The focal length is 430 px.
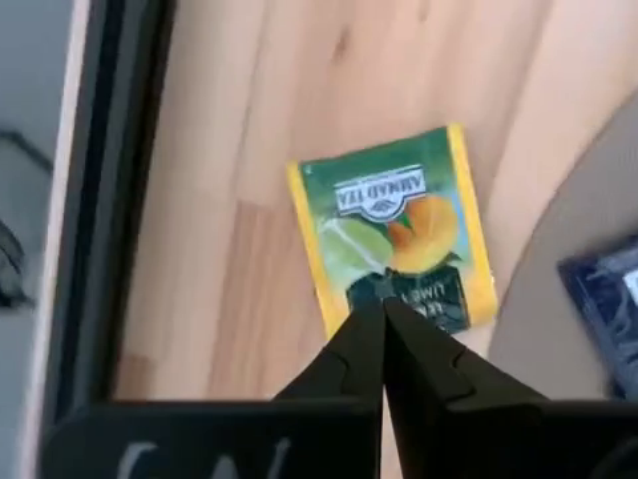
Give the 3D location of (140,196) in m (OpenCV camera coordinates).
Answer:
(-0.071, -0.017, 0.174)

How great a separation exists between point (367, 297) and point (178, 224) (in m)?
0.08

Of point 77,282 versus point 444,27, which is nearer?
point 444,27

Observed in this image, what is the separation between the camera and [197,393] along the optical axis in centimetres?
18.6

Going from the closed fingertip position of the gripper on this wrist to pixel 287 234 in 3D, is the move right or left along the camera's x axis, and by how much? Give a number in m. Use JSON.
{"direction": "left", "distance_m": 0.028}

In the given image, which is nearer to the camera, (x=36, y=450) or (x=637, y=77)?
(x=637, y=77)

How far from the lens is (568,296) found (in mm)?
151

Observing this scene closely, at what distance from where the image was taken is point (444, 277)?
15.5 cm

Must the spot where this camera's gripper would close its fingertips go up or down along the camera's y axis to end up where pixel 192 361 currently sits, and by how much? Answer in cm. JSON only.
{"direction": "down", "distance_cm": 3.1}

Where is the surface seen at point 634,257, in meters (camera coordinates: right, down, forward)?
(0.107, 0.006, 0.139)

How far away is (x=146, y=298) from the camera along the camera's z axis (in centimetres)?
18.2

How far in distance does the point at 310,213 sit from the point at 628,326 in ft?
0.40

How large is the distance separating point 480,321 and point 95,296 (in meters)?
0.15

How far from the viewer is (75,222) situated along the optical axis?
6.51 inches

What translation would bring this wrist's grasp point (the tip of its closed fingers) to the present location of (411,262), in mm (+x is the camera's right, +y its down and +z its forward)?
(18, -11, 48)

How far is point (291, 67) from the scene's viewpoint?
0.516 feet

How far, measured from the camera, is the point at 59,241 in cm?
16.8

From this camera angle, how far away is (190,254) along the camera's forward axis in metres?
0.18

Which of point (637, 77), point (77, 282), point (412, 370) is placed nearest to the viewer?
point (412, 370)

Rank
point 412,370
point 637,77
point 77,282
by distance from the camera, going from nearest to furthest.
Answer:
point 412,370 → point 637,77 → point 77,282

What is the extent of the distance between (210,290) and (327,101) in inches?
3.44

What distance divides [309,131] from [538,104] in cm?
8.1

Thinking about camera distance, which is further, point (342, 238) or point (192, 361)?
point (192, 361)

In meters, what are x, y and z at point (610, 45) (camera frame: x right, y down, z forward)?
(0.097, -0.065, 0.137)

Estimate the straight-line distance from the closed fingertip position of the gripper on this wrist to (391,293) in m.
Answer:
0.05

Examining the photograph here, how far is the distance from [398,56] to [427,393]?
0.405 ft

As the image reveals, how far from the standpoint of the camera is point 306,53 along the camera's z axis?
0.510 ft
